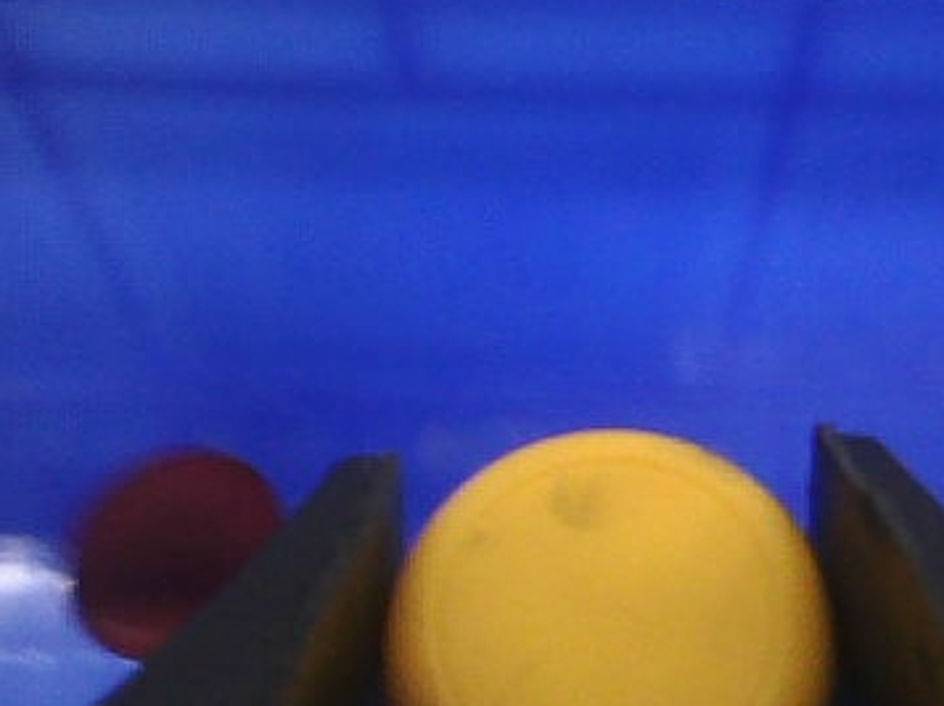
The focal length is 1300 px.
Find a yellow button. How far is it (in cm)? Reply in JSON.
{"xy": [609, 617], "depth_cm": 10.6}
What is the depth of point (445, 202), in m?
0.267
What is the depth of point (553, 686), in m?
0.102
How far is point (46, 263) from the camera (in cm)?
28.7
